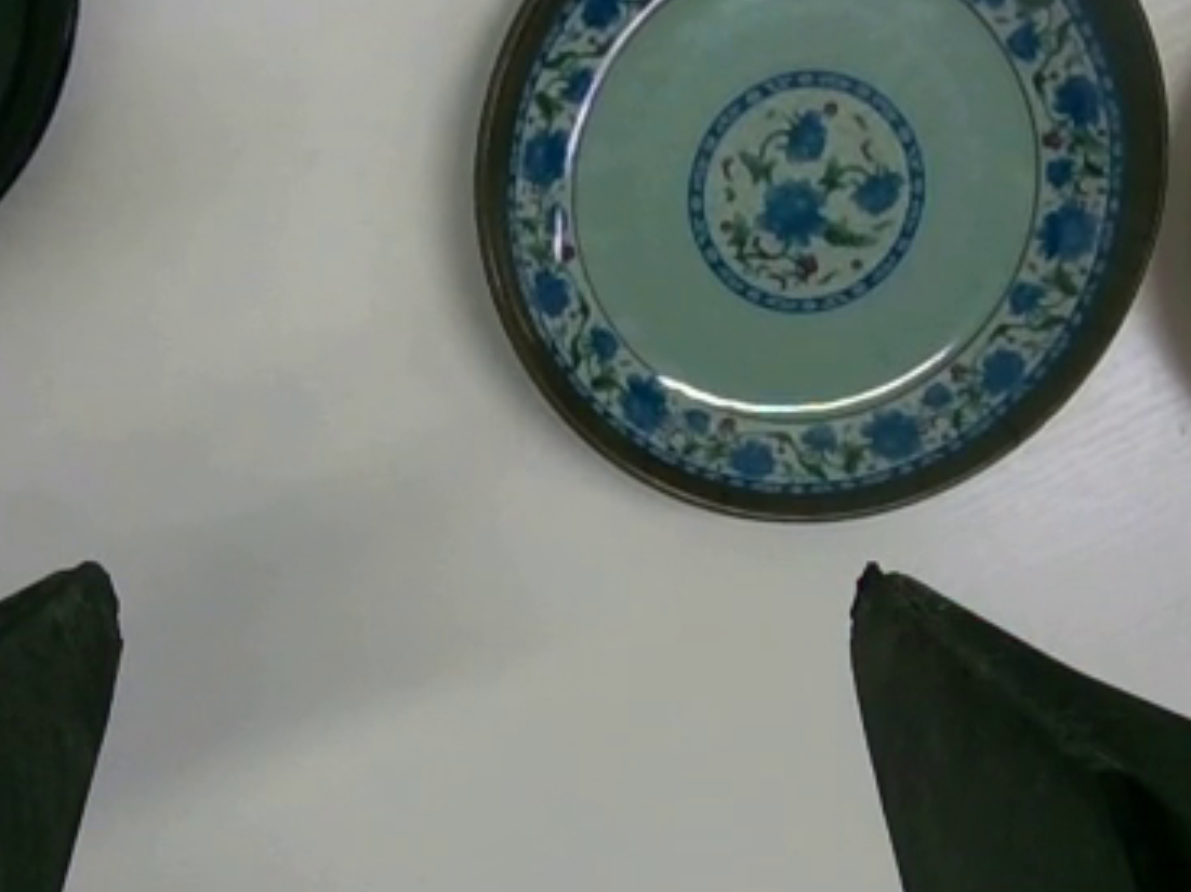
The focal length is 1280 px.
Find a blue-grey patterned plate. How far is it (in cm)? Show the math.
Position in the image: (819, 163)
Edge pixels: (478, 165), (1163, 165)
Span in the image = 1163 − 478 = 685 px
Actual span ≈ 14.9 cm
Depth = focal length × actual span ÷ span in the image = 1280 × 14.9 ÷ 685 = 27.8 cm
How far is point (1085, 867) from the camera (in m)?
0.088
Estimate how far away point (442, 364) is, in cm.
29.3
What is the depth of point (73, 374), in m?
0.288
